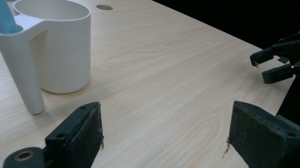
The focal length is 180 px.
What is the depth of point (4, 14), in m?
0.127
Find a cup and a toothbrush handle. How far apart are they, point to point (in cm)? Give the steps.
Cup: pixel (62, 45), depth ≈ 18.7 cm
Toothbrush handle: pixel (3, 15), depth ≈ 12.7 cm
Gap in the image plane ≈ 1.3 cm
Depth gap = 18.7 − 12.7 = 6.0 cm
Total distance = √(gap in the image plane² + depth gap²) = √(1.3² + 6.0²) = 6.1 cm
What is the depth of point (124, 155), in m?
0.185
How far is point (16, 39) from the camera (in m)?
0.139
